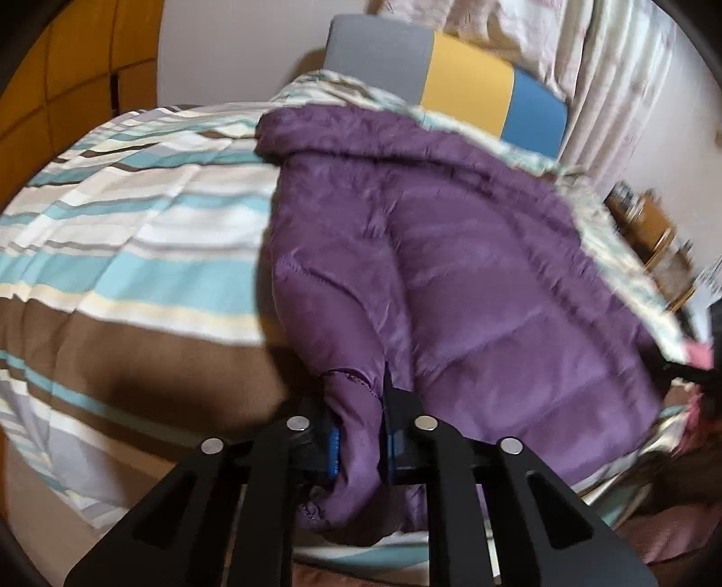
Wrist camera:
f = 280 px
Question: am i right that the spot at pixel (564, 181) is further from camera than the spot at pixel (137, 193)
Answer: yes

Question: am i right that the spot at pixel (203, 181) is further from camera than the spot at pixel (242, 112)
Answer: no

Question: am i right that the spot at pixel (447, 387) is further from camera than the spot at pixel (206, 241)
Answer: no

